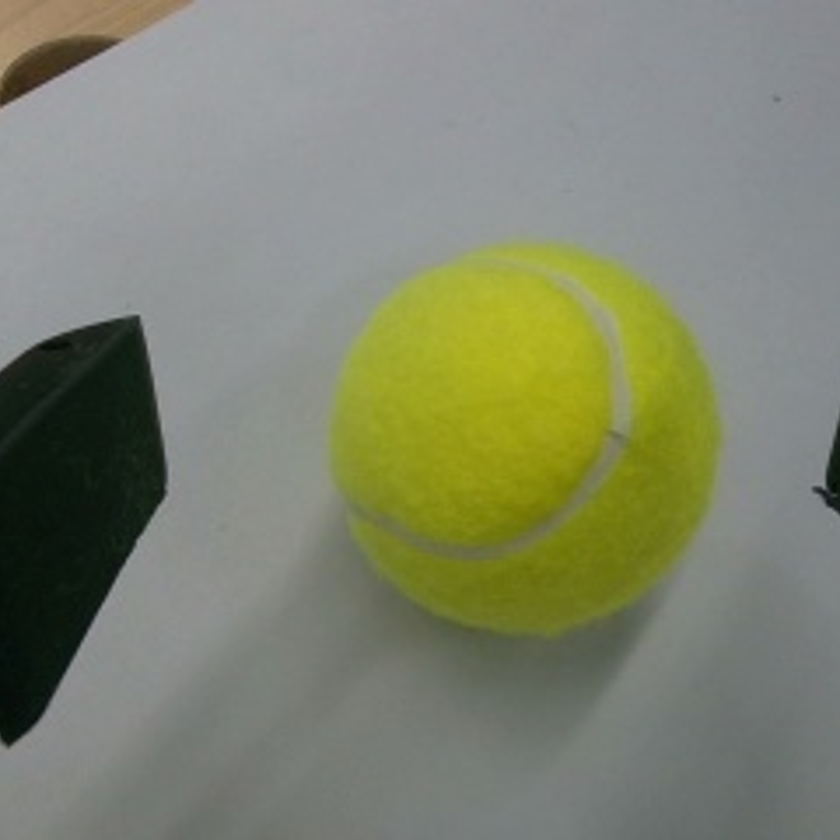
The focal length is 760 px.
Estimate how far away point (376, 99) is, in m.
0.221
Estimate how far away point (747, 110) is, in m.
0.236
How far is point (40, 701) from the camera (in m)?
0.070
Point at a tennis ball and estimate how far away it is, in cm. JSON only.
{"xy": [526, 428], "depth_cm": 10.2}
